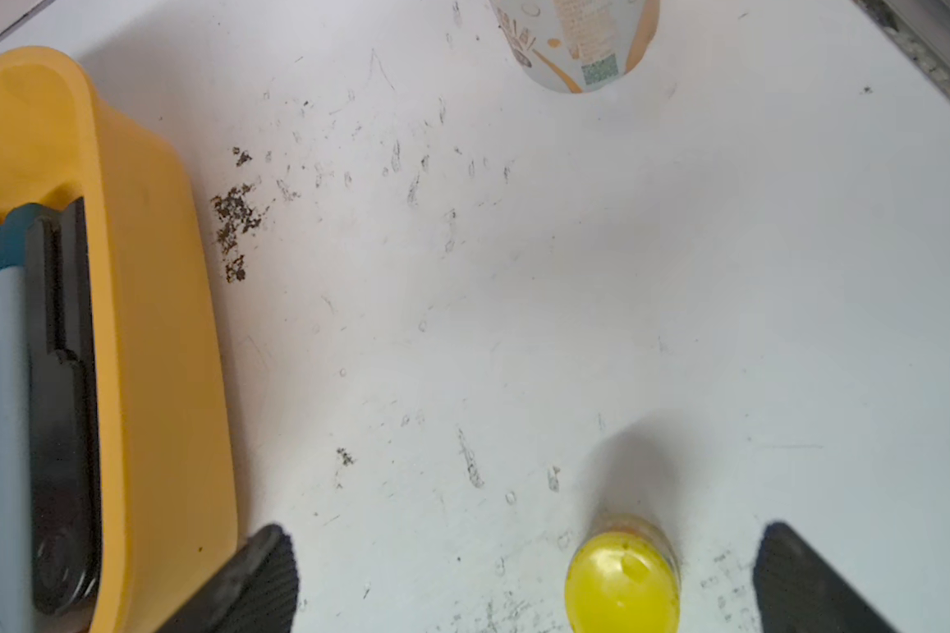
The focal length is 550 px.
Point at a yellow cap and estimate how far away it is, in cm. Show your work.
Position in the image: (620, 591)
Opposite edges: (564, 592), (680, 592)
Span in pixels = 680 - 564 = 116 px
Real span: about 3.3 cm
Depth = focal length * real span / span in pixels = 550 * 3.3 / 116 = 15.6 cm
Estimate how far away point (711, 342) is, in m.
0.20
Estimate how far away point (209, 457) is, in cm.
21.1
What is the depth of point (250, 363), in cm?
25.1
